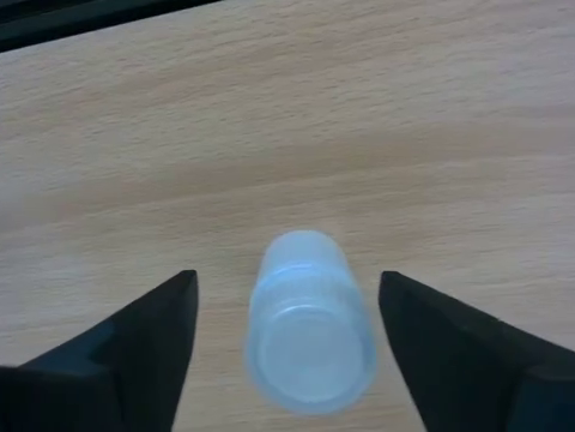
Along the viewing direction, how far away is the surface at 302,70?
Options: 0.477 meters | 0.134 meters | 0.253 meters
0.134 meters
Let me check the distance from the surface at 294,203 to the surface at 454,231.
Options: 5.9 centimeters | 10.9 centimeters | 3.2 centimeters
5.9 centimeters
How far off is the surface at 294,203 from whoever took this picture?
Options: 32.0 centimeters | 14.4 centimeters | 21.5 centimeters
14.4 centimeters
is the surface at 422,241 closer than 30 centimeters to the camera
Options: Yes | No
Yes
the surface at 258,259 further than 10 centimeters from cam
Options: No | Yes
Yes
